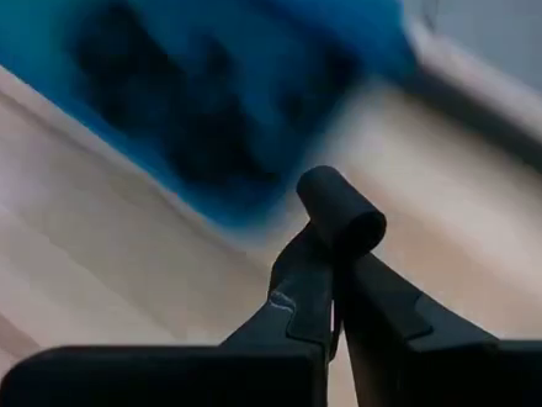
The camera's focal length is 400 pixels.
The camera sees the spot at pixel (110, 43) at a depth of 23.1cm.
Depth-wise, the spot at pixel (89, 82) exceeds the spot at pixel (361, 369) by 14.6cm.
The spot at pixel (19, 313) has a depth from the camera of 21.7cm.
